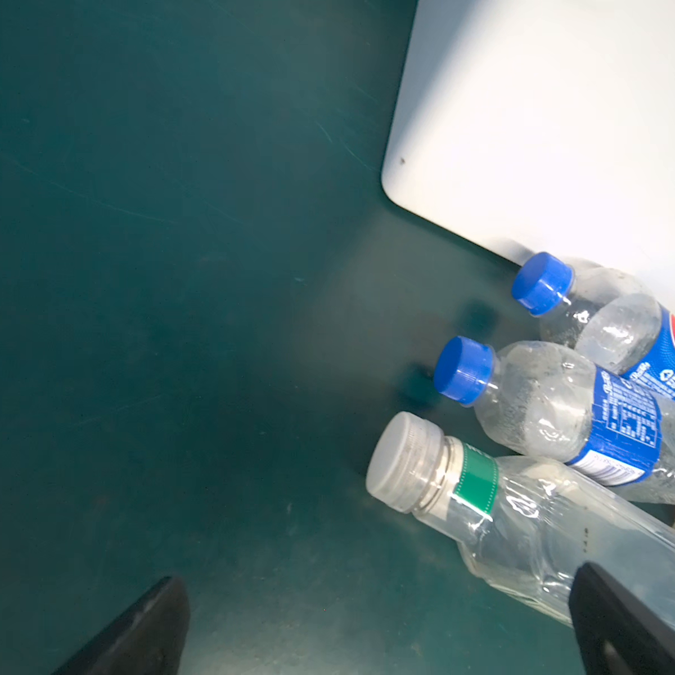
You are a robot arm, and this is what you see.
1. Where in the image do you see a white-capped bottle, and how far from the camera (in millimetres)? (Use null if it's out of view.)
<541, 527>, 162 millimeters
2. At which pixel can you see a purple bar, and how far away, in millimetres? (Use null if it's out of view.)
null
